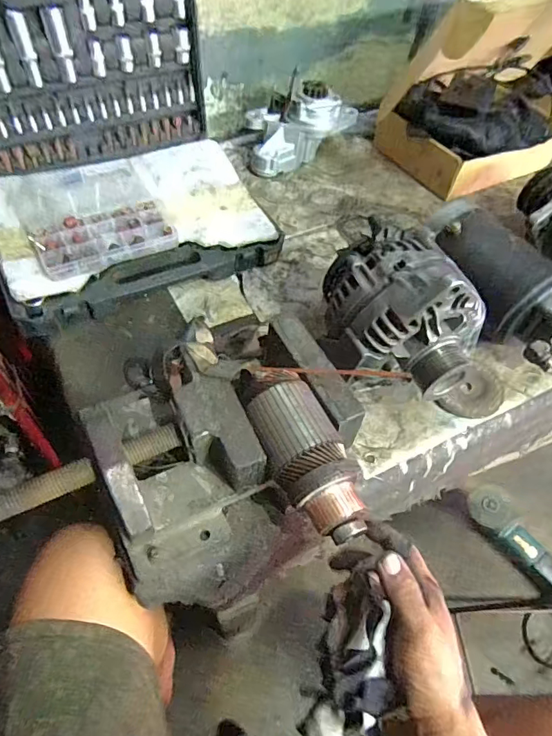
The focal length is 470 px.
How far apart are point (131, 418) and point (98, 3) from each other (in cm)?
56.6

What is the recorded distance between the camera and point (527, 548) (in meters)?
0.99

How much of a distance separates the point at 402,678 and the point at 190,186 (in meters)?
0.67

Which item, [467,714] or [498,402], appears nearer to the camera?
[467,714]

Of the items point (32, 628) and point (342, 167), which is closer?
point (32, 628)

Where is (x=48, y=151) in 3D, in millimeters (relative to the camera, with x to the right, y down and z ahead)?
(-346, -323, 732)

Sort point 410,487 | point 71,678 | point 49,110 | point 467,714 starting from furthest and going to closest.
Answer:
point 49,110
point 410,487
point 71,678
point 467,714

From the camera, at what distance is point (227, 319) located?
63.9 cm

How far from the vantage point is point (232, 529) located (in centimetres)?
45.9

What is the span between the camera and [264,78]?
91.3cm

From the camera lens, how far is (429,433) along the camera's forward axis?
55.4cm

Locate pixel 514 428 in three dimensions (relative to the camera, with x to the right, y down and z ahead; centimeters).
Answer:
(30.0, 8.0, 59.8)

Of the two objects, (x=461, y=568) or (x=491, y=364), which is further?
(x=461, y=568)

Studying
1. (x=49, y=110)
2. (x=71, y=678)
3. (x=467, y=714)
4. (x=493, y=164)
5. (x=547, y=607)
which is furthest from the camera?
(x=547, y=607)

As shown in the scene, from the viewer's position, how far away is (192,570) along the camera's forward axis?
1.431ft

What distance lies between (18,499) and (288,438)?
0.24 metres

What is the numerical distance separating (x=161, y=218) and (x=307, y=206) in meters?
0.27

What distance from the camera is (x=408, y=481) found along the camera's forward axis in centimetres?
54.5

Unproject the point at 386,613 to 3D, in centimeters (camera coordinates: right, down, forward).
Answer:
(8.6, 19.5, 35.5)

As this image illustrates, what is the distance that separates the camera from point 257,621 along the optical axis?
87.9 cm

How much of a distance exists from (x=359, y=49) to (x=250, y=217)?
0.53 metres

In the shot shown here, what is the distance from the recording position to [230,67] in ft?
2.88

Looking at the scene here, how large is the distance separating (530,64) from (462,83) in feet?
0.65
